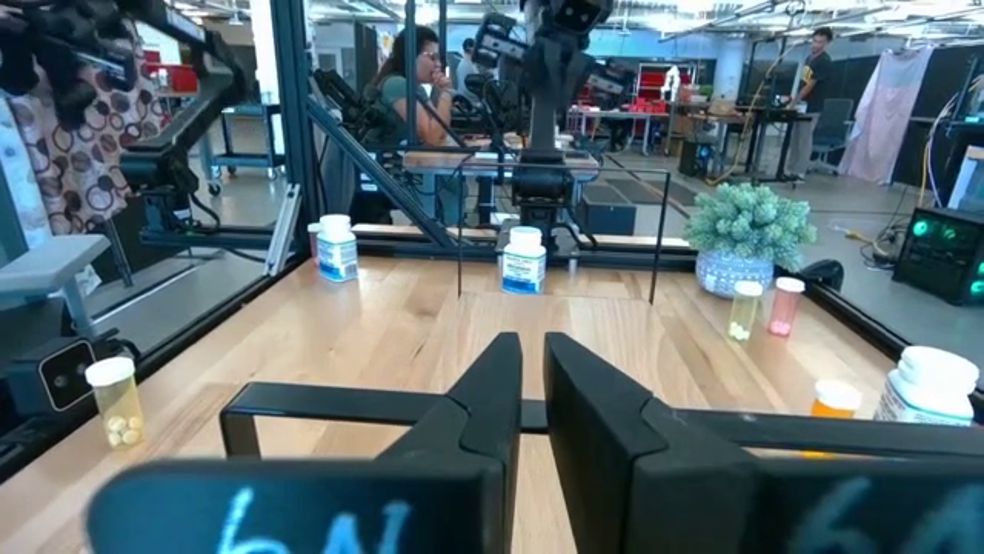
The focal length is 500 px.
[request] To get my fingers lined up with the white cap at column 111, row 370, which way and how far do I move sideways?
[reply] 27.3 centimeters left or so.
[request] Does the robot need to move its hand up or down, as its camera sees things, to point at the white cap at column 111, row 370?
[reply] Head down to aim at the white cap at column 111, row 370.
[request] What's the distance from my viewpoint to the white cap at column 111, row 370?
[reply] 34.2 centimeters, roughly.
